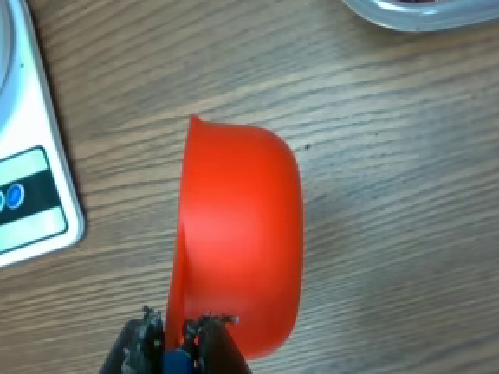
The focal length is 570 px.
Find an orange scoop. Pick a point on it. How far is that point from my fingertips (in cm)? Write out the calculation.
Where the fingertips would meet: at (191, 353), depth ≈ 9.5 cm
Orange scoop: at (238, 241), depth ≈ 12.5 cm
Forward = object depth - fingertip depth = 12.5 - 9.5 = 3.0 cm
Right of the fingertips ≈ 1.0 cm
Down from the fingertips ≈ -1.4 cm
Straight-line distance = sqrt(forward^2 + right^2 + down^2) = sqrt(3.0^2 + 1.0^2 + (-1.4)^2) = 3.5 cm
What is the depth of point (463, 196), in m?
0.297
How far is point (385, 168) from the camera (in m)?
0.309
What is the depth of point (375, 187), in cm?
31.0
